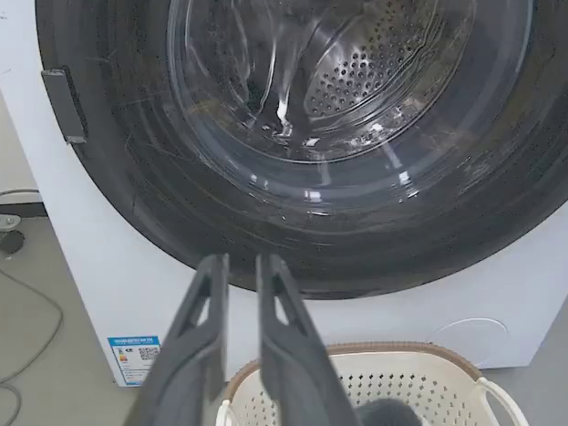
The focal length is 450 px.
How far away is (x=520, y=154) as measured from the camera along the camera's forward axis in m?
0.418

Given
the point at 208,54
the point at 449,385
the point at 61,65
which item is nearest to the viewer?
the point at 61,65

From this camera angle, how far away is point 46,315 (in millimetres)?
795

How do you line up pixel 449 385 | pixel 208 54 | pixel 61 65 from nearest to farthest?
pixel 61 65 < pixel 208 54 < pixel 449 385

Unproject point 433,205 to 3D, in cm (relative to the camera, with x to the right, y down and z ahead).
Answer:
(14.6, -0.6, 45.1)

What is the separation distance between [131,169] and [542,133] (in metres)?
0.368

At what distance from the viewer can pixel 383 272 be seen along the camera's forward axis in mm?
476

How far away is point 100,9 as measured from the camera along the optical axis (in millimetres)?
336

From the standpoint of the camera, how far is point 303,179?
1.599 feet

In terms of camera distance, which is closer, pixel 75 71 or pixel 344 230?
pixel 75 71

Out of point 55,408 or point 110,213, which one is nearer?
point 110,213

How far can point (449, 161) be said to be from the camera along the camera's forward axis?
45.4cm

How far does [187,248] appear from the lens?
0.448m

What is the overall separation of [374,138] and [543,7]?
0.597ft

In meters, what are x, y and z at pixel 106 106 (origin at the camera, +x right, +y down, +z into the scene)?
(-0.152, -0.090, 0.372)

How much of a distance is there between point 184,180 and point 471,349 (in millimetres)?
458

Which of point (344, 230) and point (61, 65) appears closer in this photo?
point (61, 65)

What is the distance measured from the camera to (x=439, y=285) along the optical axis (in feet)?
1.780

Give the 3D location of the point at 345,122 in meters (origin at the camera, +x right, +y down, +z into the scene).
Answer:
(0.063, -0.095, 0.484)

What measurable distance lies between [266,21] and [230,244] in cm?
21.5

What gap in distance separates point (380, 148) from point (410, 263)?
12.6 cm

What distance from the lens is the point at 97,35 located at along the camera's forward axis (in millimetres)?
344

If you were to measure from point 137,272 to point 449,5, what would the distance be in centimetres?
42.0
